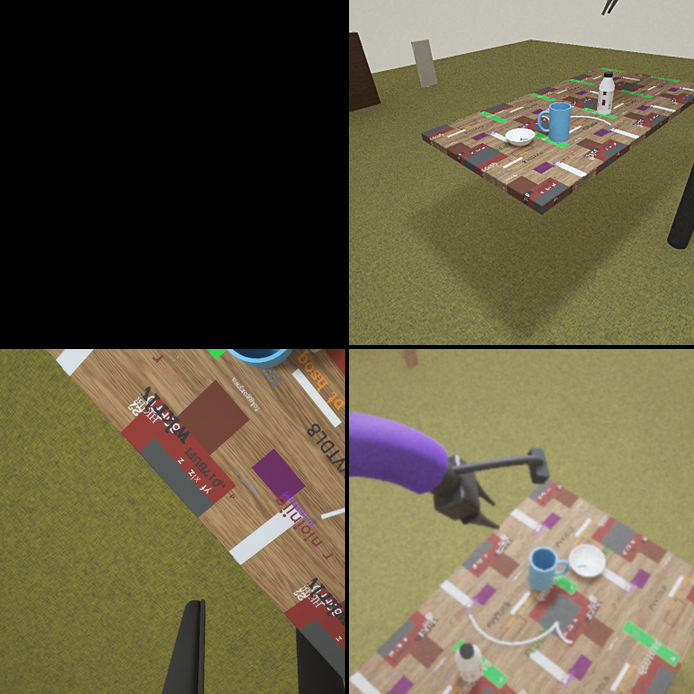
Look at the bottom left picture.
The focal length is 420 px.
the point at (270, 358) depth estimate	32.0 centimeters
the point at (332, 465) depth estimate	43.1 centimeters
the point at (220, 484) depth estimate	46.9 centimeters
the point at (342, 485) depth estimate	43.4 centimeters
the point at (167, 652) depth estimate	137.2 centimeters
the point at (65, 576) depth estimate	137.7 centimeters
